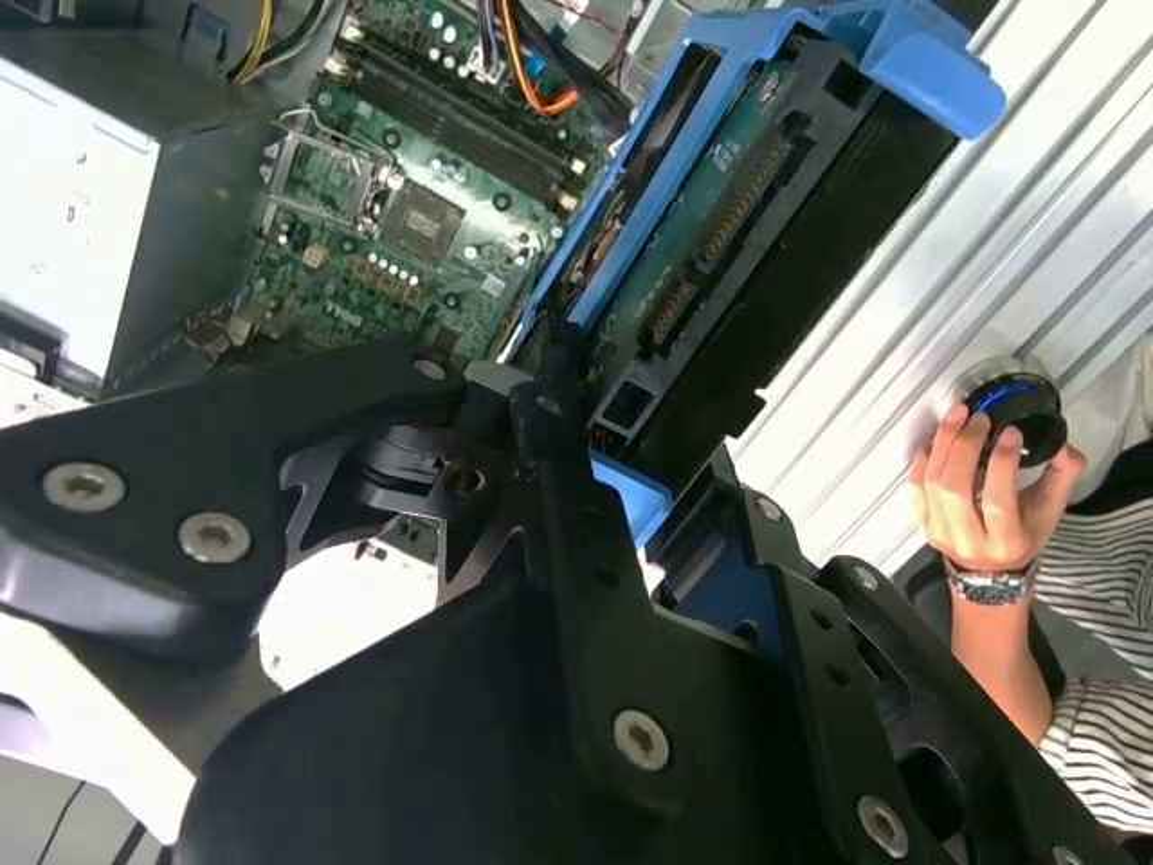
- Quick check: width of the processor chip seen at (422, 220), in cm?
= 4.3
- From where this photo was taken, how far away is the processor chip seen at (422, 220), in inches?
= 17.7
